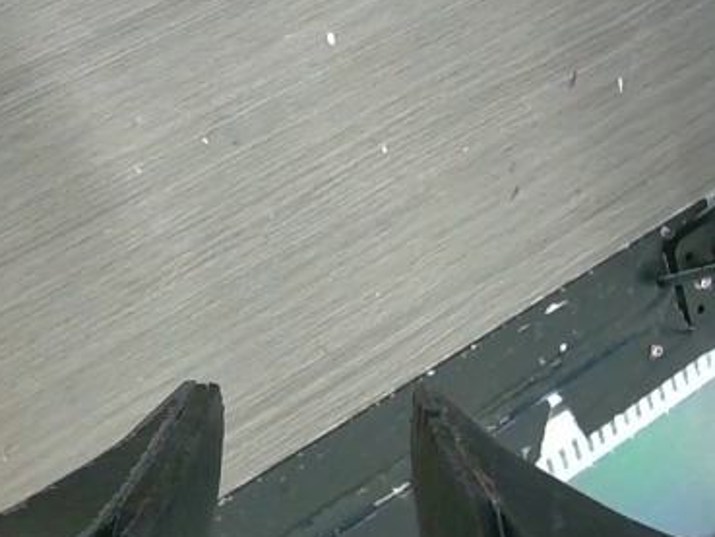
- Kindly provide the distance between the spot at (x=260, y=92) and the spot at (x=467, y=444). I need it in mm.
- 292 mm
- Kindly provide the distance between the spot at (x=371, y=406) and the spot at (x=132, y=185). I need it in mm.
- 180 mm
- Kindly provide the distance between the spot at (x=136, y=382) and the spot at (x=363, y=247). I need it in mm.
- 137 mm
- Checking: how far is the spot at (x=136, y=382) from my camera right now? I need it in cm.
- 37.2 cm
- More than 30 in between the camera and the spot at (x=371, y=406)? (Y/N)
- N
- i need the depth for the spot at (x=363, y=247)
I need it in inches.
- 16.1 in
